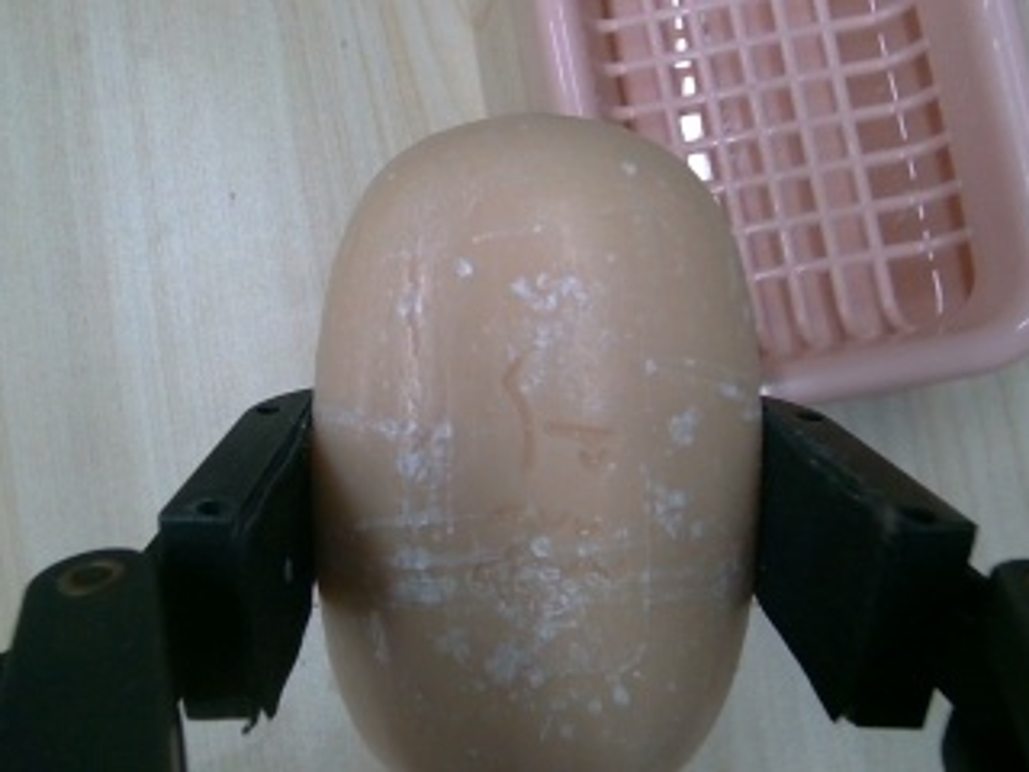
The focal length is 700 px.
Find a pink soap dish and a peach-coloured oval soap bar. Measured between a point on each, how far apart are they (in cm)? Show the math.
Pink soap dish: at (844, 110), depth ≈ 14.5 cm
Peach-coloured oval soap bar: at (538, 397), depth ≈ 7.2 cm
Difference in the image plane ≈ 9.3 cm
Depth difference = 14.5 − 7.2 = 7.3 cm
Distance = √(difference in the image plane² + depth difference²) = √(9.3² + 7.3²) = 11.8 cm
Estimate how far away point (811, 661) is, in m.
0.075
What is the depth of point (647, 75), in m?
0.148
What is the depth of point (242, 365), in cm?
16.6
